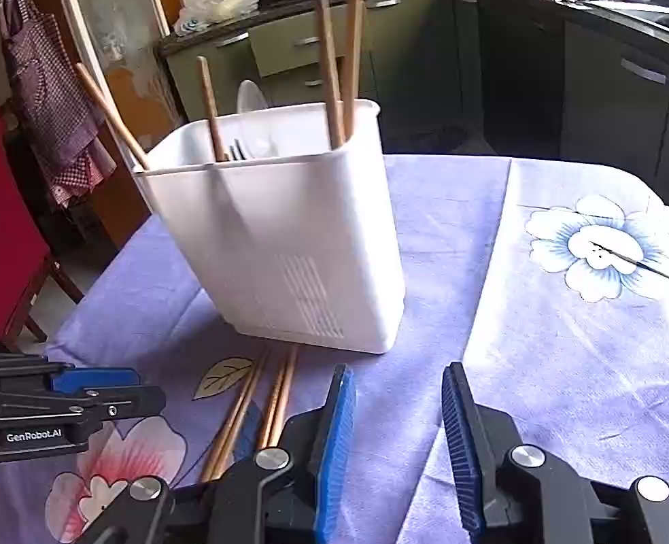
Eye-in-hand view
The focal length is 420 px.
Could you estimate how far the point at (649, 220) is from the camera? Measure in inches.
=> The depth is 11.8 inches.
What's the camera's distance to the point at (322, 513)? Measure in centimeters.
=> About 6.5 centimeters.
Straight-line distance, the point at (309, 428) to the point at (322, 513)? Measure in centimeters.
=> Around 2.8 centimeters, point to point.
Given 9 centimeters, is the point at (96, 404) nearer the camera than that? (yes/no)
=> no
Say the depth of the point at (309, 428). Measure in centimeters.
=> It's roughly 9.2 centimeters from the lens.
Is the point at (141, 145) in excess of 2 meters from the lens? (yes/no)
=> no
